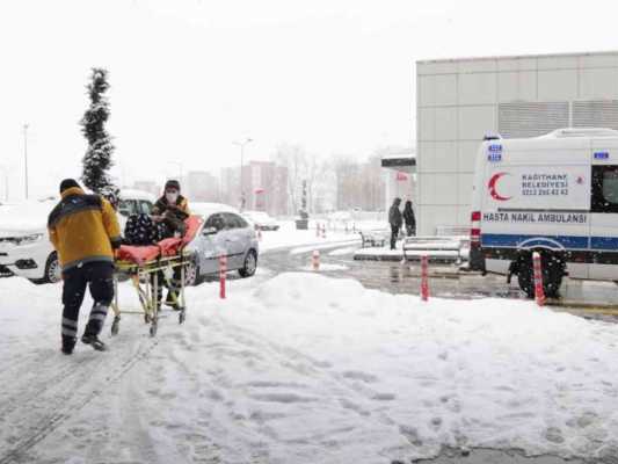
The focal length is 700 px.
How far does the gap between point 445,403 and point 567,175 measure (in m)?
6.96

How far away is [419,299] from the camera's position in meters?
10.3

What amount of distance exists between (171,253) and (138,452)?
179 inches

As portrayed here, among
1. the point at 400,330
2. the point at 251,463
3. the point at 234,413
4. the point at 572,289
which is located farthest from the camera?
the point at 572,289

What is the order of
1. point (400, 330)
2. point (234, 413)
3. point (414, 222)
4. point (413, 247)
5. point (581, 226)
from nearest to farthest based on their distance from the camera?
point (234, 413) → point (400, 330) → point (581, 226) → point (413, 247) → point (414, 222)

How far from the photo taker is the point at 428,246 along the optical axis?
19918 mm

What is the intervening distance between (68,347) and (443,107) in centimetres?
1945

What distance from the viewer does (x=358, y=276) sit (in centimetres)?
1606

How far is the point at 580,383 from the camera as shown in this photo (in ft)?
19.1

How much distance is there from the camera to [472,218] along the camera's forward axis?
1164 centimetres

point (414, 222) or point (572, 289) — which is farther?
point (414, 222)

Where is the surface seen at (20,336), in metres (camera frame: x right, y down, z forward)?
(-3.23, 1.17, 7.82)

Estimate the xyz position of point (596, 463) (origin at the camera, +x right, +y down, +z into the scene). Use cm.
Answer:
(170, 137, 410)

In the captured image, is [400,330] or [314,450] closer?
[314,450]

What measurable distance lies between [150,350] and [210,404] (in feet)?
7.13

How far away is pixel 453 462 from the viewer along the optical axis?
4.13 metres

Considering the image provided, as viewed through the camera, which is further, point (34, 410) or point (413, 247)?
point (413, 247)

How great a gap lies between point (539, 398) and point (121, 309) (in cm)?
633

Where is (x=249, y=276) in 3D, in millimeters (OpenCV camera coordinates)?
(-1316, 994, 15524)

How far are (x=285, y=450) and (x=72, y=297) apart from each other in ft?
11.8

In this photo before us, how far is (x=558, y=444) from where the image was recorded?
4405 mm

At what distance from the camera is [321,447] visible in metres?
4.28

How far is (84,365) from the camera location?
6536mm
